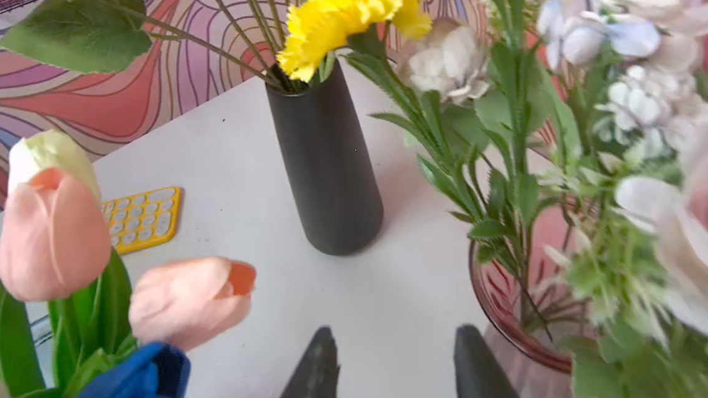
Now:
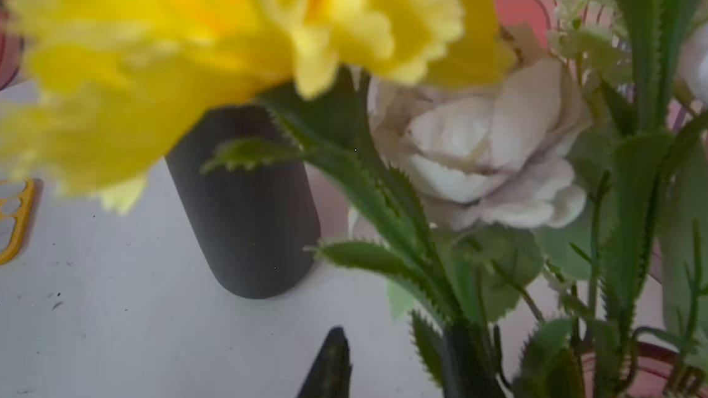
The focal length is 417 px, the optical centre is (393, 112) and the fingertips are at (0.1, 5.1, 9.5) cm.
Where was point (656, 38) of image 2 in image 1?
[508, 9]
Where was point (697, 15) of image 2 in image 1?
out of view
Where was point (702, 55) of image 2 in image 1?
[538, 17]
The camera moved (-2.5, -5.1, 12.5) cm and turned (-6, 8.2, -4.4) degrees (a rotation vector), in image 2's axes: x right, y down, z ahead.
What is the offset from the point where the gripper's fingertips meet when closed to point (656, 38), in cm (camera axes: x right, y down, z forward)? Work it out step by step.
Same point in image 1: (508, 9)
Lens distortion: small
With the camera's turn undone = (508, 9) rotated by (6, -8.2, 4.4) degrees = (457, -28)
Shift in x = 457 - 656 = -199 px
Pixels from centre = 457 - 393 = 64 px
Depth = (focal length * move right - pixels from centre * move ahead) / shift = (417 * (-2.5) - 64 * 12.5) / (-199) = (-1042.5 - 800) / (-199) = -1842.5 / (-199) = 9.3 cm
Right of the camera ~ 5.9 cm
Down from the camera ~ -1.5 cm
Offset = (right, down, depth) - fingertips = (5.9, -1.5, 9.3) - (0.1, 5.1, 9.5) = (5.8, -6.6, -0.2) cm
Is that point where the fingertips would close? no
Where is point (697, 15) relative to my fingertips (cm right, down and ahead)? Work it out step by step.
Same point in image 1: out of view, so can't triangulate
Depth by eye ~ 9.2 cm
Right of the camera = (x - centre x) * depth / focal length = (697 - 393) * 9.2 / 417 = 6.7 cm
Down from the camera = (y - centre y) * depth / focal length = (15 - 112) * 9.2 / 417 = -2.1 cm
Offset = (right, down, depth) - fingertips = (6.7, -2.1, 9.2) - (0.1, 5.1, 9.5) = (6.6, -7.2, -0.3) cm
Is that point where the fingertips would close? no
